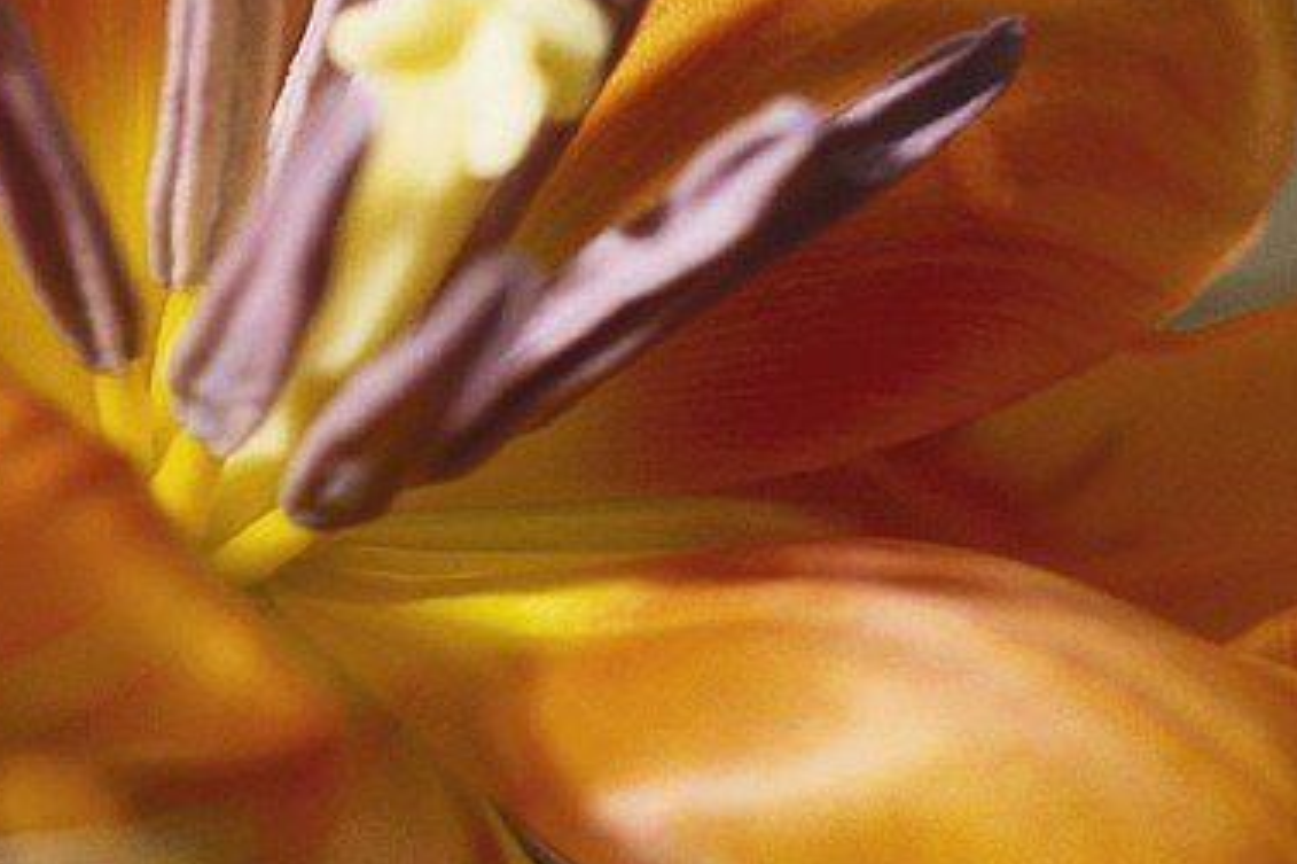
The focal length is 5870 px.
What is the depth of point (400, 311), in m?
0.212
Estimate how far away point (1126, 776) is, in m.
0.200
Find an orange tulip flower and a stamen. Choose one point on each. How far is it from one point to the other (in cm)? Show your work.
Orange tulip flower: at (307, 335), depth ≈ 21.1 cm
Stamen: at (724, 232), depth ≈ 21.2 cm
Gap across the image ≈ 1.5 cm
Depth gap = 21.2 - 21.1 = 0.1 cm
Straight-line distance = sqrt(gap across the image^2 + depth gap^2) = sqrt(1.5^2 + 0.1^2) = 1.5 cm
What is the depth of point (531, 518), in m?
0.227
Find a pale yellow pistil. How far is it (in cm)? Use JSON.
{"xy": [404, 197], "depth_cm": 21.0}
